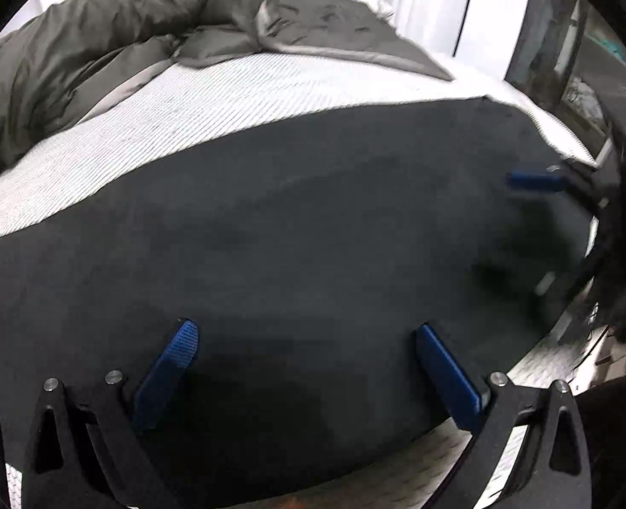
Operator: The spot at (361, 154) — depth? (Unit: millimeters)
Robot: 221 millimeters.
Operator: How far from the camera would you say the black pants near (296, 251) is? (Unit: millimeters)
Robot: 158 millimeters.
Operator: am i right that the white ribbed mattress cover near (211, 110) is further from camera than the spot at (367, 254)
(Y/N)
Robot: Y.
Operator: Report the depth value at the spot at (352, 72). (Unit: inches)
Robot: 17 inches.
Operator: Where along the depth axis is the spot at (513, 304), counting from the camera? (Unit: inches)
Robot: 6 inches.
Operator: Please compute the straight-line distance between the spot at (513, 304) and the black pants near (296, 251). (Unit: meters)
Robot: 0.16 meters.
